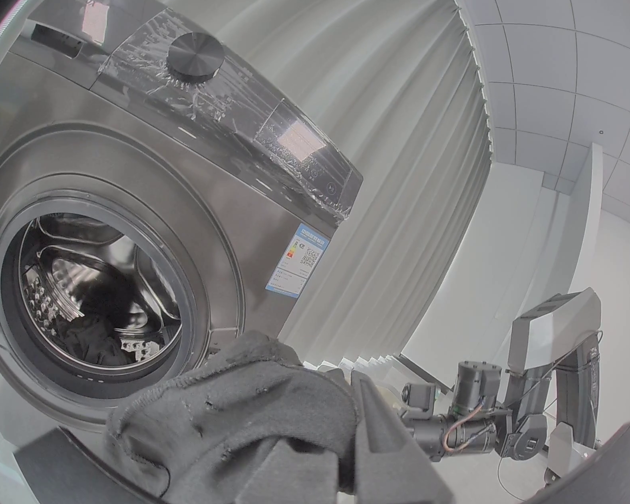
Report the depth value at the surface at column 444, row 294.
7 feet
Report the depth value at the surface at column 366, row 164.
[1] 2 feet
[2] 3 feet
[3] 6 feet
[4] 4 feet
[2]
Report the depth value at the surface at column 458, row 221.
[1] 3 feet
[2] 6 feet
[2]
Report the depth value at the surface at column 436, row 300.
[1] 4 feet
[2] 7 feet
[2]
Report the depth value at the surface at column 484, row 225.
[1] 7 feet
[2] 3 feet
[1]
Need to know if the surface at column 397, row 76 is further from the camera than the surface at column 242, row 164.
[1] Yes
[2] No
[1]
What is the true 3D distance from the surface at column 484, row 225 to the surface at column 366, row 164?
[1] 14 feet
[2] 7 feet
[3] 27 feet
[2]
What's the distance between the surface at column 444, row 294 and the surface at column 397, row 76?
[1] 2 feet
[2] 1 foot
[3] 4 feet
[4] 7 feet
[4]
